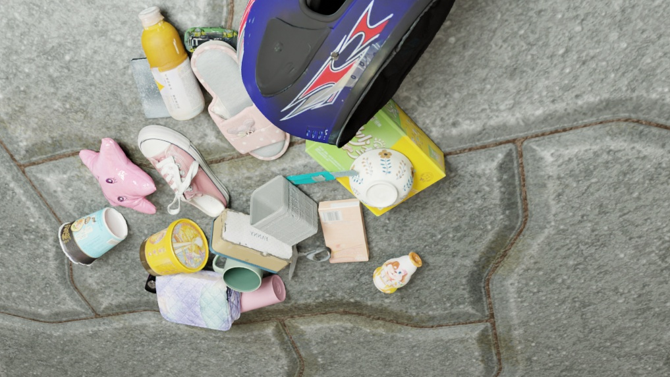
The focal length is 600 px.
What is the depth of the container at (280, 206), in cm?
120.6
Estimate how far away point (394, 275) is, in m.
1.264
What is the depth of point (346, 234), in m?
1.253
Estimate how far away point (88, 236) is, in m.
1.284
